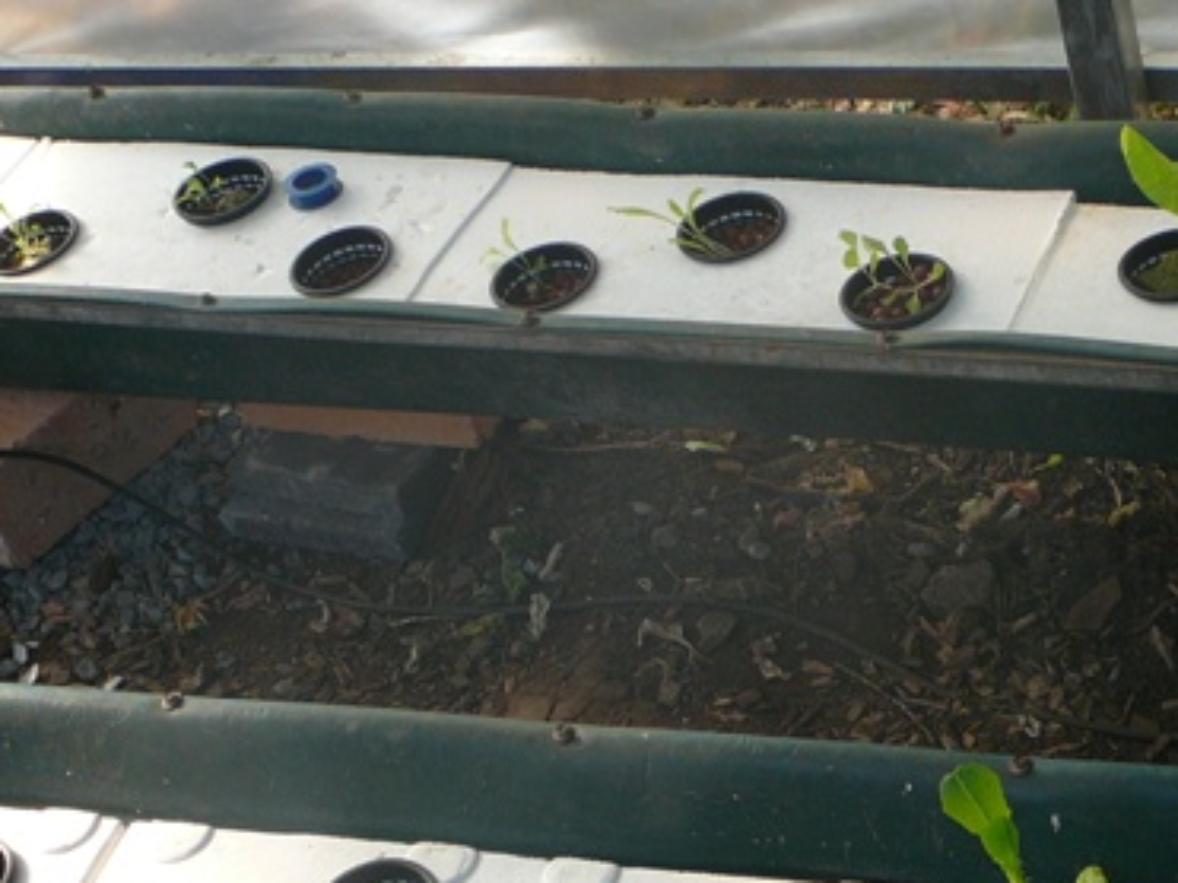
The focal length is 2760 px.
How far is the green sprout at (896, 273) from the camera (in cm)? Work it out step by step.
Opposite edges: (843, 282), (953, 282)
True span ≈ 7.0 cm
Apparent span = 953 − 843 = 110 px
Distance from the camera = focal length × true span / apparent span = 2760 × 7.0 / 110 = 175.6 cm
